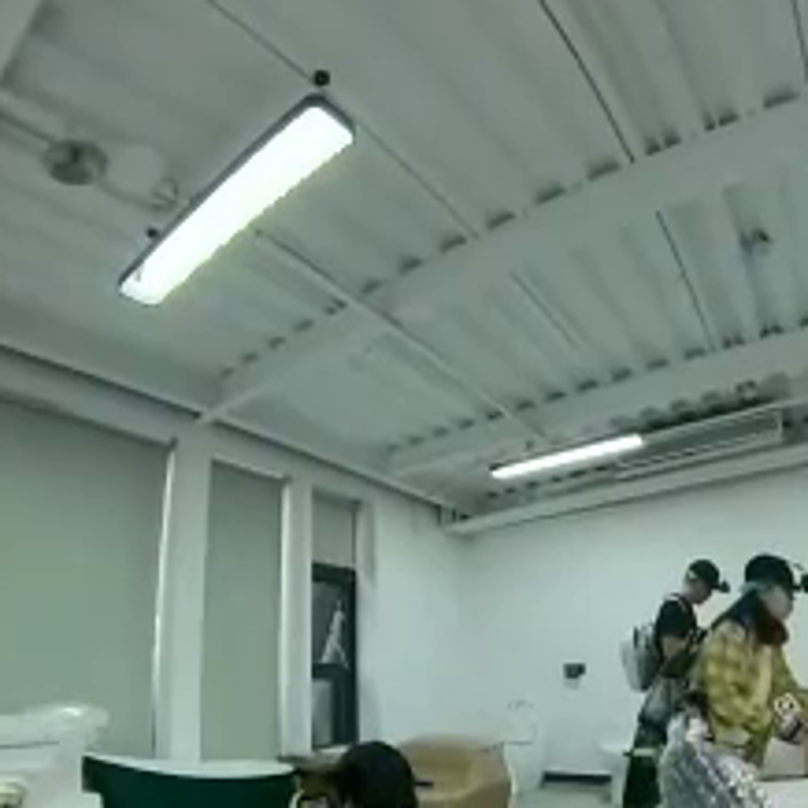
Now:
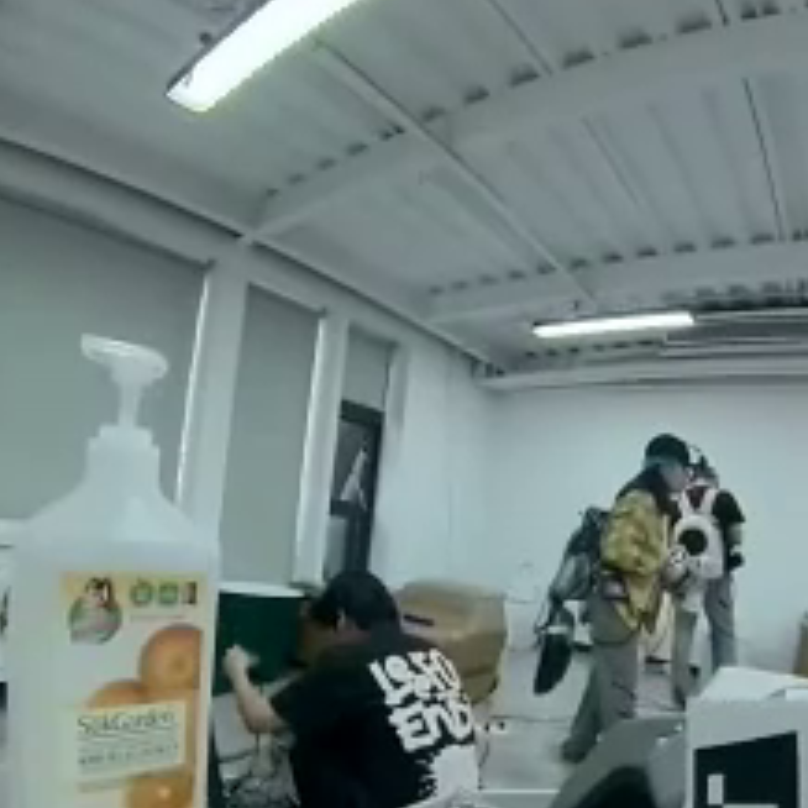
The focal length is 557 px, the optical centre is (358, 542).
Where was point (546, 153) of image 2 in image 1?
[481, 309]
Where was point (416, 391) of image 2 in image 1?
[386, 545]
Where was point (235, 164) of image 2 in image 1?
[189, 349]
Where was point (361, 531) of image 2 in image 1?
[346, 692]
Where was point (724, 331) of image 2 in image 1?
[674, 445]
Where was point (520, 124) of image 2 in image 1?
[454, 286]
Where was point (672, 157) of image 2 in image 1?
[599, 294]
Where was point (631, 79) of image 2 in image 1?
[552, 230]
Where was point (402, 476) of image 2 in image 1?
[380, 630]
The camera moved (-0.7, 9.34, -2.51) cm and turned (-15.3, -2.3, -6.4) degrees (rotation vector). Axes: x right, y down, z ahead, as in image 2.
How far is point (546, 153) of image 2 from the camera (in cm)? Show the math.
Same point in image 1: (481, 309)
Lens distortion: too large to triangulate
Depth by eye ≈ 230.6 cm
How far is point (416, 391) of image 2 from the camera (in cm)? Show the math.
Same point in image 1: (386, 545)
Lens distortion: small
With the camera's turn undone = (386, 545) rotated by (15.3, 2.3, 6.4) degrees = (418, 398)
Parallax in y = 398 - 391 = 7 px, too small to triangulate
Depth by eye ≈ 462.5 cm
